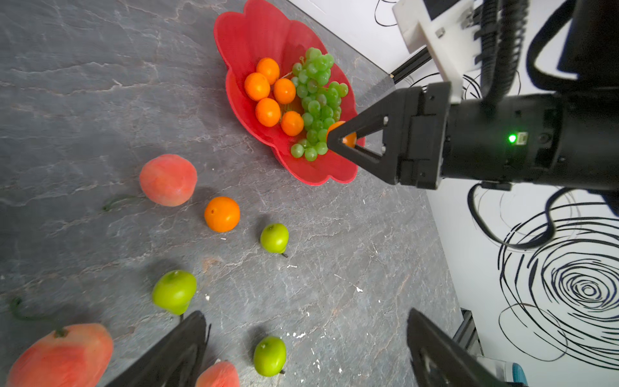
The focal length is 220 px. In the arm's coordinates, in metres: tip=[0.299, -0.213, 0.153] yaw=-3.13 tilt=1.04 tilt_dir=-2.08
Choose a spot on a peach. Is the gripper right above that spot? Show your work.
Peach: at (168, 175)
Going straight down, the gripper lands at: (201, 306)
Error right in the picture ~ -0.051 m
Error up in the picture ~ 0.093 m
Picture right, in the arm's axes = (cos(yaw), sin(yaw)) = (cos(-3.13), sin(-3.13)) = (-1.000, -0.012)
Picture up, in the arm's axes = (-sin(yaw), cos(yaw)) = (0.012, -1.000)
Move = error right * picture right + error up * picture up = -0.051 * (-1.000, -0.012) + 0.093 * (0.012, -1.000) = (0.052, -0.092) m
New position = tip + move = (0.299, -0.213) + (0.052, -0.092) = (0.351, -0.305) m
Distance to move = sqrt(0.052**2 + (-0.092)**2) = 0.106 m
Lined up (within 0.02 m)? 0.106 >= 0.02, so no
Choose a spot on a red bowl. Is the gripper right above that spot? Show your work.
Red bowl: at (256, 34)
Going straight down, the gripper lands at: (201, 306)
Error right in the picture ~ 0.009 m
Error up in the picture ~ 0.314 m
Picture right, in the arm's axes = (cos(yaw), sin(yaw)) = (cos(-3.13), sin(-3.13)) = (-1.000, -0.012)
Picture up, in the arm's axes = (-sin(yaw), cos(yaw)) = (0.012, -1.000)
Move = error right * picture right + error up * picture up = 0.009 * (-1.000, -0.012) + 0.314 * (0.012, -1.000) = (-0.005, -0.314) m
New position = tip + move = (0.299, -0.213) + (-0.005, -0.314) = (0.294, -0.527) m
Distance to move = sqrt((-0.005)**2 + (-0.314)**2) = 0.314 m
Lined up (within 0.02 m)? 0.314 >= 0.02, so no
